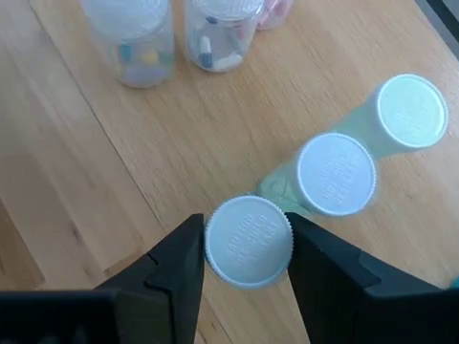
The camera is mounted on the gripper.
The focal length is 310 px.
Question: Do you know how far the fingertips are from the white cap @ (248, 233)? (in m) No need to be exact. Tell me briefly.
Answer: The white cap @ (248, 233) sits 0.02 m from the gripper's fingertips.

